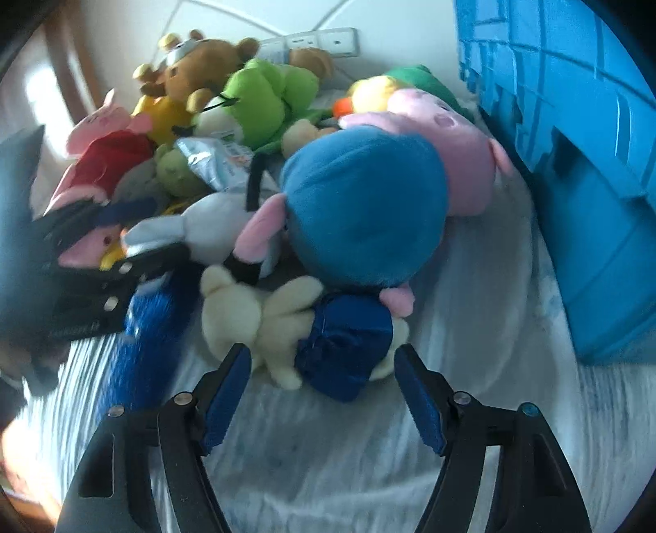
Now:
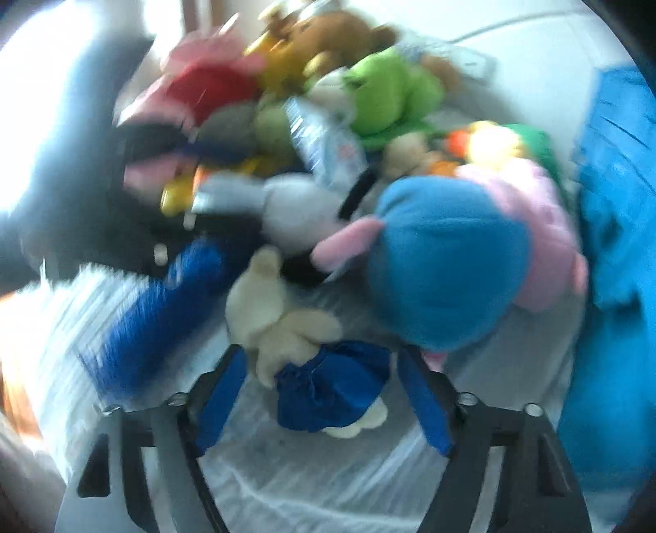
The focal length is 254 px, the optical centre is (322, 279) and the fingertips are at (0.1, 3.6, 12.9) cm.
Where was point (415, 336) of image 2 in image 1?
[365, 275]
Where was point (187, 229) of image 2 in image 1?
[123, 272]
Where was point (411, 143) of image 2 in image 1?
[300, 129]
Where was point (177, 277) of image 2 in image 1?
[135, 330]
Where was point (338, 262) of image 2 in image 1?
[263, 248]
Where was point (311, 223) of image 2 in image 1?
[226, 226]
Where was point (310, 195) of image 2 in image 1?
[217, 202]
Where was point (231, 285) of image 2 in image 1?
[193, 317]
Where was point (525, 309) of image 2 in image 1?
[468, 215]
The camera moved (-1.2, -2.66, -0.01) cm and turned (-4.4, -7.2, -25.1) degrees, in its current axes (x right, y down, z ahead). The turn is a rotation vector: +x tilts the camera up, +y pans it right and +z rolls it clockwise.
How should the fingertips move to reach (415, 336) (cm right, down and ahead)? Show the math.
In image 1: (365, 275)
Lens distortion: small
With the camera's turn undone = (365, 275) rotated by (4.4, 7.2, 25.1) degrees = (400, 282)
Shift in y = 282 - 336 = -54 px
Pixels from centre = 282 - 279 = 3 px
Depth = (focal length · move down - pixels from centre · move ahead) / shift = (254 · (-2.66) - 3 · (-0.01)) / (-54) = (-675.64 - (-0.03)) / (-54) = -675.61 / (-54) = 12.5 cm
Right of the camera ≈ 4.9 cm
Down from the camera ≈ 3.0 cm
From the fingertips = (right, down, depth) - fingertips = (4.9, 3.0, 12.5) - (0.1, 3.6, 12.9) = (4.8, -0.6, -0.4) cm
Would closing now pinch that exact spot? maybe
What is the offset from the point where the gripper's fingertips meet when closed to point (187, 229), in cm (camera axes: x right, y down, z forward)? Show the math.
In image 1: (123, 272)
Lens distortion: too large to triangulate
Estimated depth ≈ 12.3 cm
Right of the camera ≈ -7.4 cm
Down from the camera ≈ -2.8 cm
From the fingertips = (right, down, depth) - fingertips = (-7.4, -2.8, 12.3) - (0.1, 3.6, 12.9) = (-7.5, -6.4, -0.6) cm
Would closing now pinch that exact spot? no
